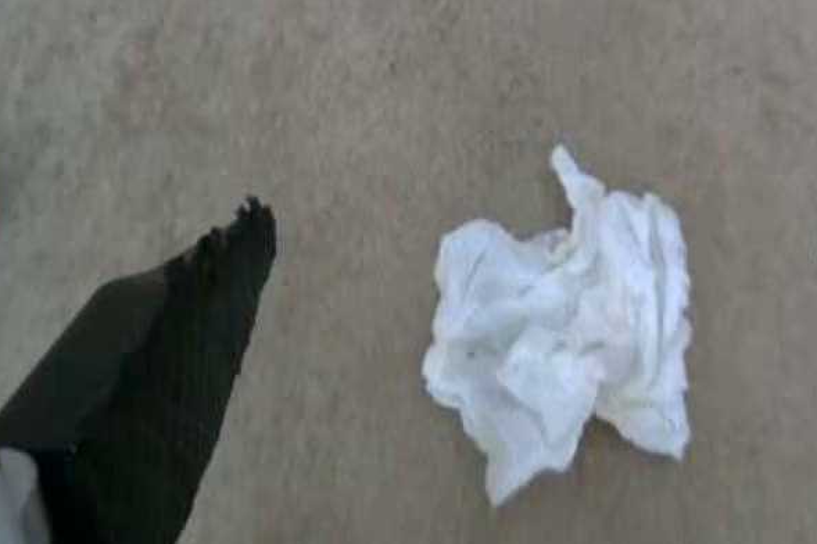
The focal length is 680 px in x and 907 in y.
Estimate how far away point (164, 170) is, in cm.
32.3
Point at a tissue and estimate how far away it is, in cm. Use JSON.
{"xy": [559, 335], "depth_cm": 27.6}
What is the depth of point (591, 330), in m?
0.28
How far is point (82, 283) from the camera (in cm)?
31.1
